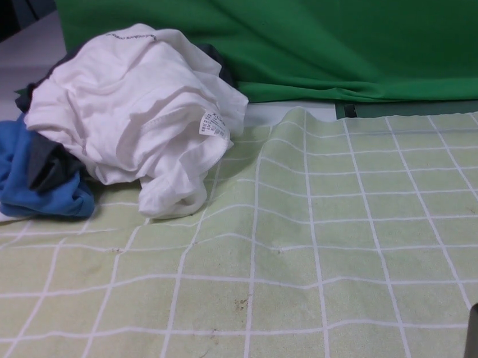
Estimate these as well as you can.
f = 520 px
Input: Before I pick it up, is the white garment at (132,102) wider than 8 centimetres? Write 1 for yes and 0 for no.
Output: 1
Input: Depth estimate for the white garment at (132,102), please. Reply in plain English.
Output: The white garment at (132,102) sits 43.9 centimetres from the camera.
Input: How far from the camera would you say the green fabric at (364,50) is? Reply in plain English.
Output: The camera sees the green fabric at (364,50) at a depth of 61.9 centimetres.
